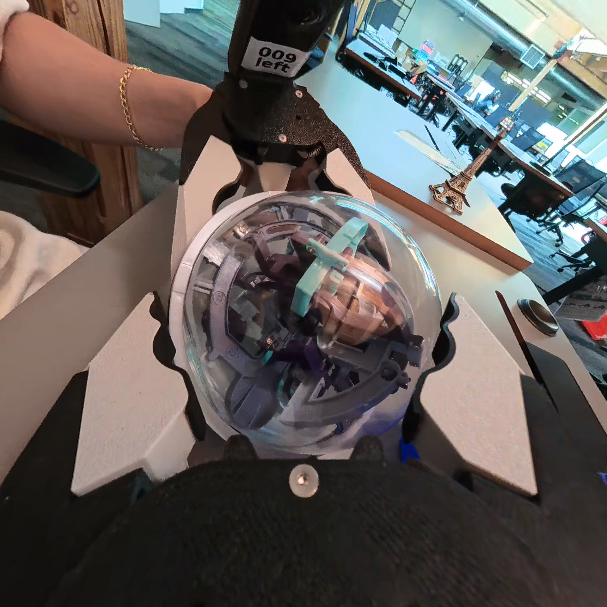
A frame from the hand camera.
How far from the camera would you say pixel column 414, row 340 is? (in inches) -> Around 4.6 inches.
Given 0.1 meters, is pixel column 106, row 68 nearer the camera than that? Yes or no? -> No
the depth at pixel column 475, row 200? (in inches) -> 31.3 inches from the camera.
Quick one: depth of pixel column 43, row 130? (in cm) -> 54.8 centimeters, roughly.
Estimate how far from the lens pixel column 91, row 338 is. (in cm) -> Approximately 18.4 centimeters.
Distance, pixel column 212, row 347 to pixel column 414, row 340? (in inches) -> I'd say 3.7 inches.
